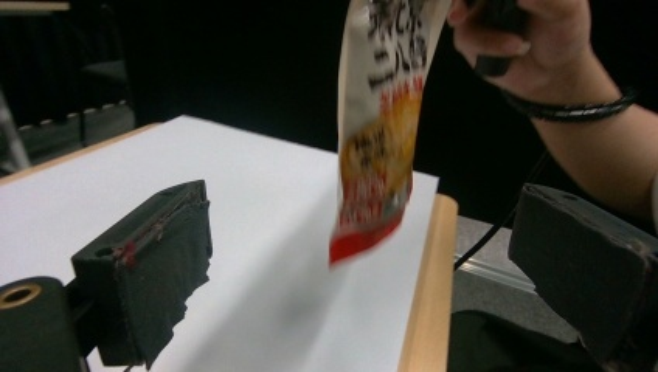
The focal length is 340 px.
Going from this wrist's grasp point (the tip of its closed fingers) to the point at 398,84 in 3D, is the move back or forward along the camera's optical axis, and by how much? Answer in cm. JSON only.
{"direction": "forward", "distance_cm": 3.3}

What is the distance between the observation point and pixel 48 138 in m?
1.847

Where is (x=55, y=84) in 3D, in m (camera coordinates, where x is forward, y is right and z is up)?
(1.956, -1.605, 0.599)

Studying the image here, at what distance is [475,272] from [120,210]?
1.207 meters

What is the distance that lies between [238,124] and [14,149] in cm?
97.2

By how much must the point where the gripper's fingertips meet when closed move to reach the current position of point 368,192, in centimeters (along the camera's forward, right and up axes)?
(3.9, 0.8, 0.5)

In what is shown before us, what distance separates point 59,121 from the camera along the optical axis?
2038 millimetres

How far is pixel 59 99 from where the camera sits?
6.571 feet

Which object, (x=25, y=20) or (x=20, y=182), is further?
(x=25, y=20)

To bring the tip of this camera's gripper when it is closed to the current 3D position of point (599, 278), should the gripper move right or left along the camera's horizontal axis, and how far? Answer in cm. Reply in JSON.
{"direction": "right", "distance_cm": 4.6}

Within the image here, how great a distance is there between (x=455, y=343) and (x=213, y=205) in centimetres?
31.3

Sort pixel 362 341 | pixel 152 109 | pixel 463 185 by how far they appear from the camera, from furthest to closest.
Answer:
1. pixel 152 109
2. pixel 463 185
3. pixel 362 341

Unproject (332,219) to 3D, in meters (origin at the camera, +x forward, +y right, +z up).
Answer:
(0.423, 0.005, -0.041)

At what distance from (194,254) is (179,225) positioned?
0.011 metres

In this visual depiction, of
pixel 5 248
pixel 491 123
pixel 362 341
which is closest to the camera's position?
pixel 362 341

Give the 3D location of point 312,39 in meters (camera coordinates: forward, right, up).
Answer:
(1.149, -0.056, 0.503)

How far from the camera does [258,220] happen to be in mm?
403

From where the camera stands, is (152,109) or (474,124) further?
(152,109)

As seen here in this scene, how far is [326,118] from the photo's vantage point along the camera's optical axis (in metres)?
1.230

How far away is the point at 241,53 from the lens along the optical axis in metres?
1.282

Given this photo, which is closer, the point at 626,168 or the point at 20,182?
the point at 626,168

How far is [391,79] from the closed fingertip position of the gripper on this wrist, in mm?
62

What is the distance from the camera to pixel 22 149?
1469 millimetres

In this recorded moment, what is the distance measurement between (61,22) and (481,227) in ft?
8.100

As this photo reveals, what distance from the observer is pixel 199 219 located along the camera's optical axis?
0.292ft

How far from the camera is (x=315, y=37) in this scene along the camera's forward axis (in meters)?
1.142

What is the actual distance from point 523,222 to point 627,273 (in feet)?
0.096
